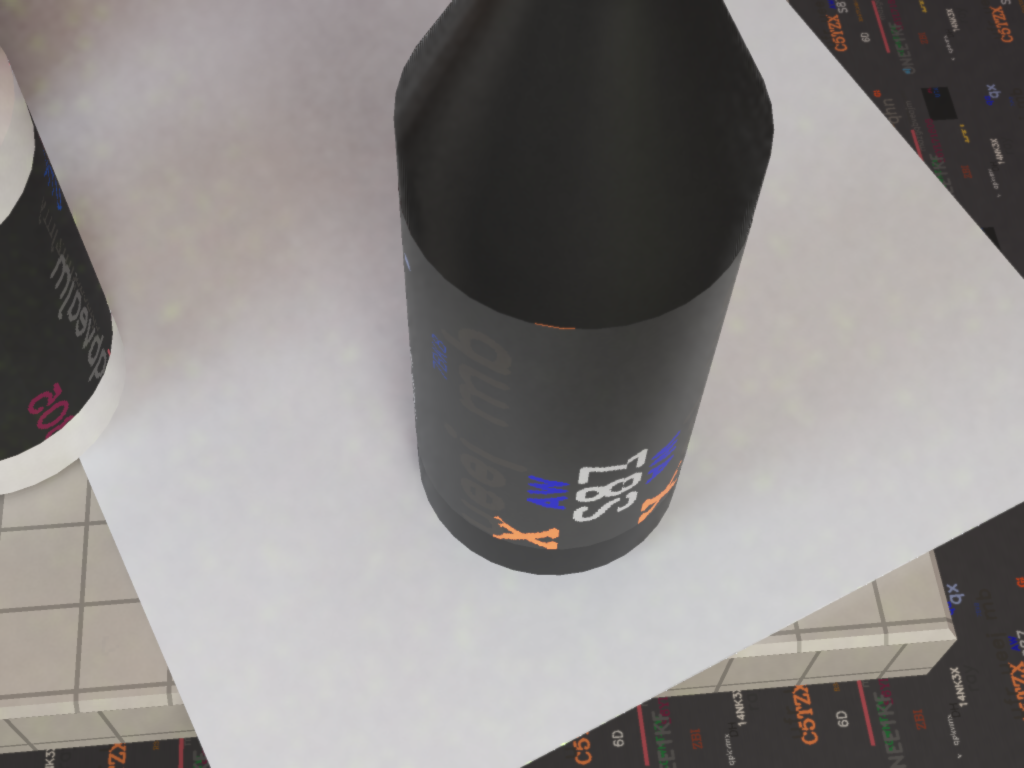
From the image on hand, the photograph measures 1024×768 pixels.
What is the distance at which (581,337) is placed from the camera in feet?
0.75

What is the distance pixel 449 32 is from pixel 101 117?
19.9 centimetres

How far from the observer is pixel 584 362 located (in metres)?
0.24

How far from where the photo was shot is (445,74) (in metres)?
0.21

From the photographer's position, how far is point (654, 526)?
1.058ft

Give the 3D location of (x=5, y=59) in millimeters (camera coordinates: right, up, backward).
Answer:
(-95, 61, -263)

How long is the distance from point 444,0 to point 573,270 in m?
0.22

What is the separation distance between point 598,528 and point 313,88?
16.2cm

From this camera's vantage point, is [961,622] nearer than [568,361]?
No

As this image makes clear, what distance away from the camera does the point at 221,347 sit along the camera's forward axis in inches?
13.63

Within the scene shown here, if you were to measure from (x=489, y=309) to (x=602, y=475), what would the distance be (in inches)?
2.34

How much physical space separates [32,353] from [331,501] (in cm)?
7.5

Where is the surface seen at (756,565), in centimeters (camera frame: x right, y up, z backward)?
(5.6, -4.1, -32.0)

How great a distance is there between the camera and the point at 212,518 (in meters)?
0.32

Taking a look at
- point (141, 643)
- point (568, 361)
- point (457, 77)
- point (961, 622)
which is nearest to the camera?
point (457, 77)

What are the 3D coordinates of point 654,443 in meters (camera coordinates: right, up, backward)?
(0.028, -0.012, -0.274)

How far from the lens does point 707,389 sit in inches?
13.52

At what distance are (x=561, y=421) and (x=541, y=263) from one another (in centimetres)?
4.9

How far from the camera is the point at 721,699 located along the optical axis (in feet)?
3.42

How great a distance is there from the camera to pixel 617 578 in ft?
1.04

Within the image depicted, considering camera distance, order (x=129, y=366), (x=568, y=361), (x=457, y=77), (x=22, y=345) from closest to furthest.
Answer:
1. (x=457, y=77)
2. (x=568, y=361)
3. (x=22, y=345)
4. (x=129, y=366)

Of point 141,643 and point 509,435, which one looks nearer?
point 509,435
